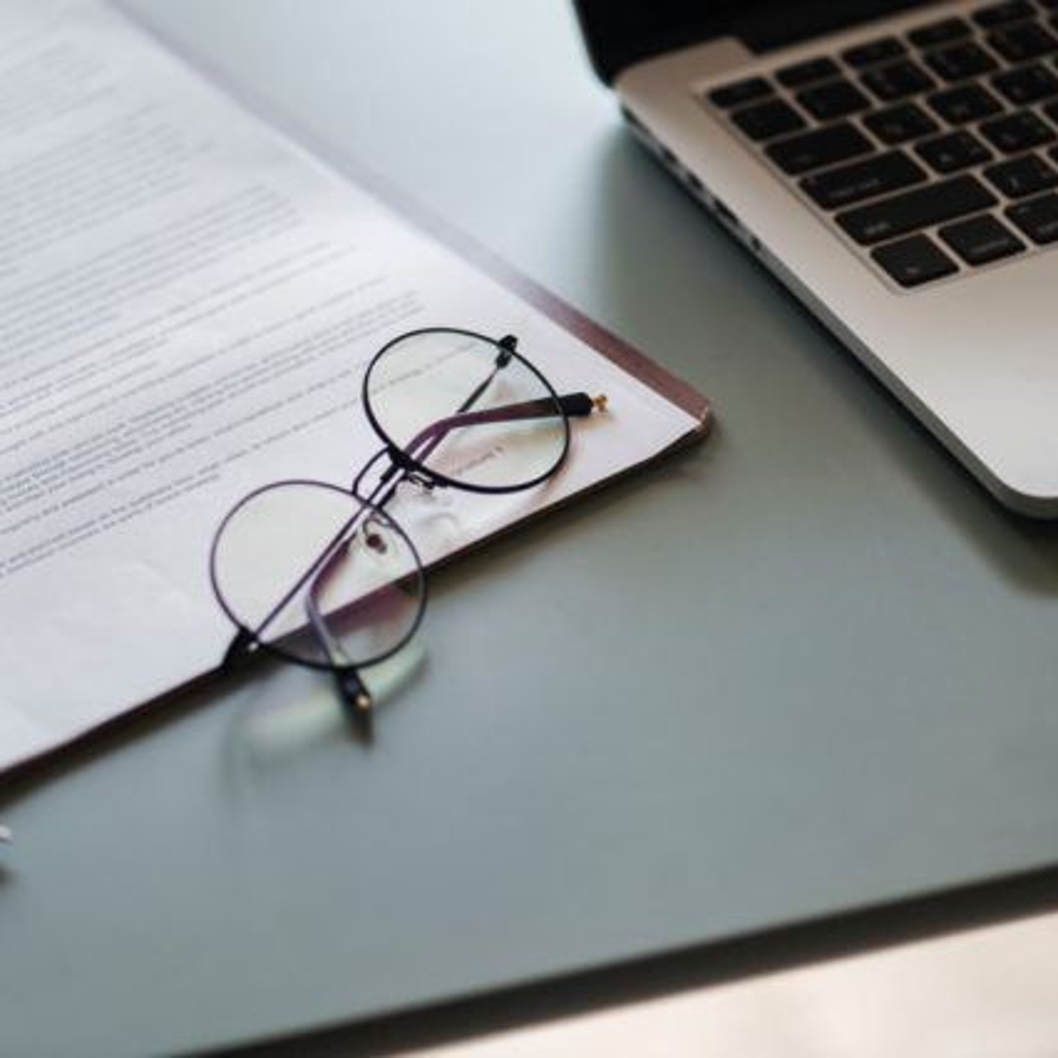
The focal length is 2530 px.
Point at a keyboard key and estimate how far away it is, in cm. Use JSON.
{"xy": [915, 209], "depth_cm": 65.5}
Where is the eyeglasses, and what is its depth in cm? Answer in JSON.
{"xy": [351, 537], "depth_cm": 60.2}
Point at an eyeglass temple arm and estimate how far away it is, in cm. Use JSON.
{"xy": [505, 415], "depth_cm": 62.9}
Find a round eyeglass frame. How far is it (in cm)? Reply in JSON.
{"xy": [423, 468], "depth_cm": 61.5}
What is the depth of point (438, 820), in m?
0.555
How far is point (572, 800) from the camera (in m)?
0.557
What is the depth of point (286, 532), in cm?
60.1
